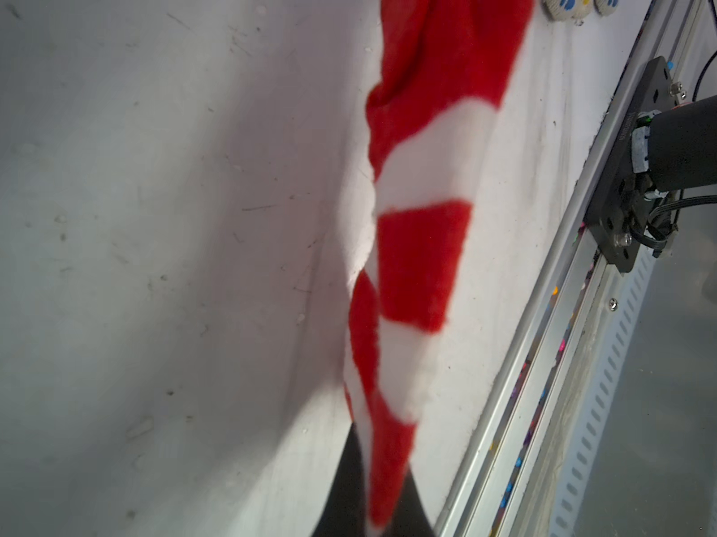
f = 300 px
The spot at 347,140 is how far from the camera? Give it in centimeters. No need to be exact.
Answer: Depth: 13 centimeters.
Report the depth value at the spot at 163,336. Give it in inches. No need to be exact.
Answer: About 4 inches.
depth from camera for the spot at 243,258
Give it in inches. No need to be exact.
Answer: It's 4 inches away.
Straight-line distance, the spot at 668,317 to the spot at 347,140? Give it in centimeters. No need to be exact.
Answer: About 38 centimeters, straight-line.
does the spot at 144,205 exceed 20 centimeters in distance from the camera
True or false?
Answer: False
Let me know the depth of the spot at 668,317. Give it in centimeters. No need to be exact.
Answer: 30 centimeters.
